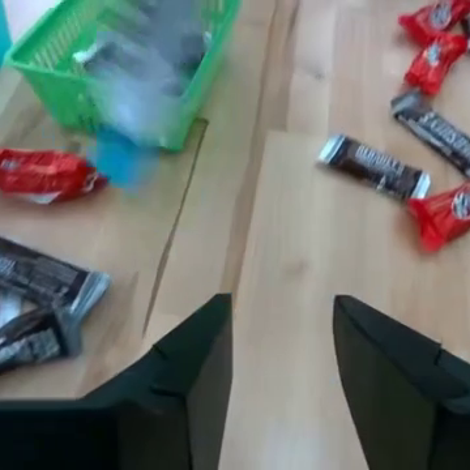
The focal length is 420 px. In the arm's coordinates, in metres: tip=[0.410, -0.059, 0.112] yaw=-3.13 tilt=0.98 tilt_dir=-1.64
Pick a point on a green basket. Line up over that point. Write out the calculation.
Green basket: pixel (62, 34)
Going straight down, the gripper lands at: (242, 417)
Offset right in the image: about -0.127 m
Offset up in the image: about 0.227 m
Image right, in the arm's axes = (cos(yaw), sin(yaw)) = (cos(-3.13), sin(-3.13)) = (-1.000, -0.012)
Image up, in the arm's axes = (-sin(yaw), cos(yaw)) = (0.012, -1.000)
Move = offset right * image right + offset up * image up = -0.127 * (-1.000, -0.012) + 0.227 * (0.012, -1.000) = (0.130, -0.225) m
Goal = tip + move = (0.410, -0.059) + (0.130, -0.225) = (0.540, -0.284) m
Length of the move = sqrt(0.130^2 + (-0.225)^2) = 0.260 m
Lined up before the move (within 0.02 m)? 0.260 >= 0.02, so no
